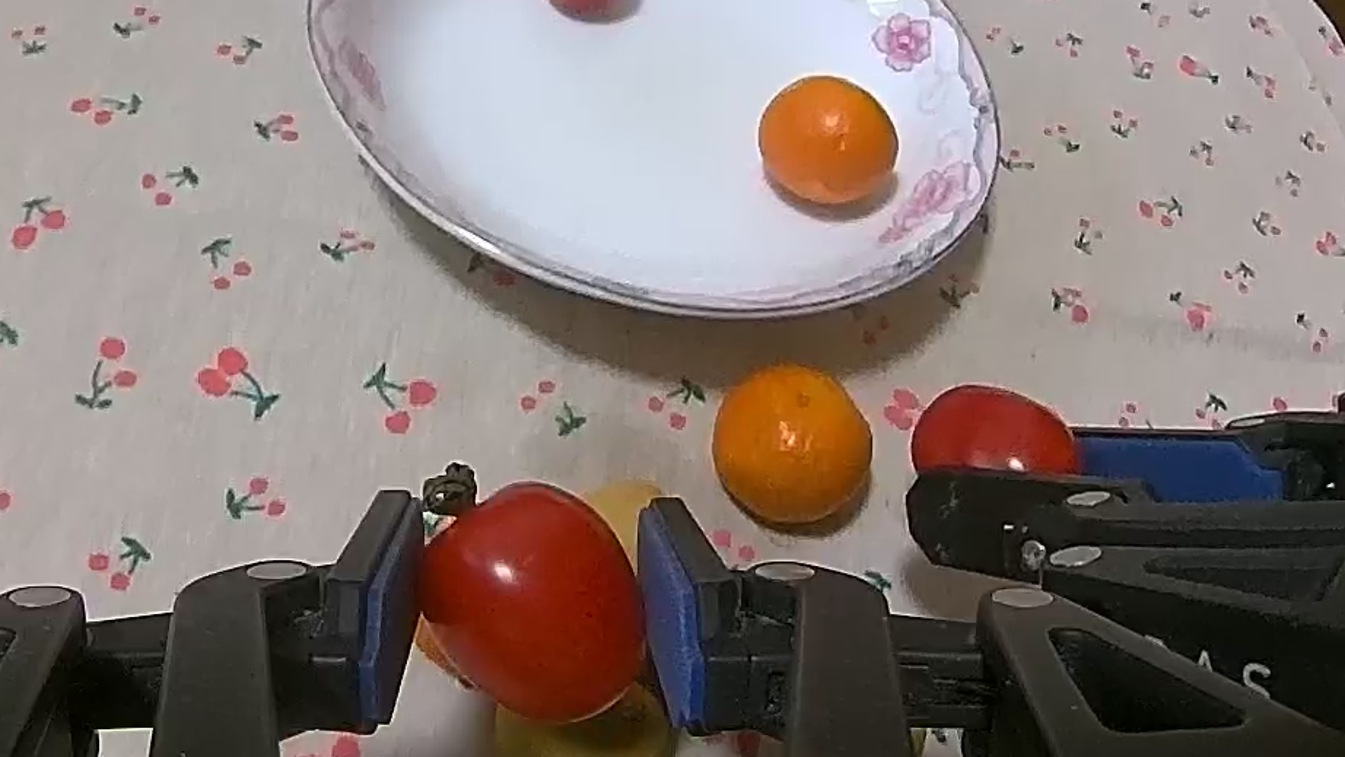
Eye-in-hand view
Operator: If someone said the red tomato located at 536,600 is to the right of the orange located at 824,140 in this photo, would they be wrong? Answer in JSON.
Robot: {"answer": "yes"}
Operator: After mirroring the image horizontally, which of the two has the larger x coordinate, the orange located at 824,140 or the red tomato located at 536,600? Answer in JSON.
Robot: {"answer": "the red tomato"}
Operator: Flicking between left and right images of a stereo camera here, which would appear to jump more: the red tomato located at 536,600 or the orange located at 824,140? Answer in JSON.
Robot: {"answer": "the red tomato"}
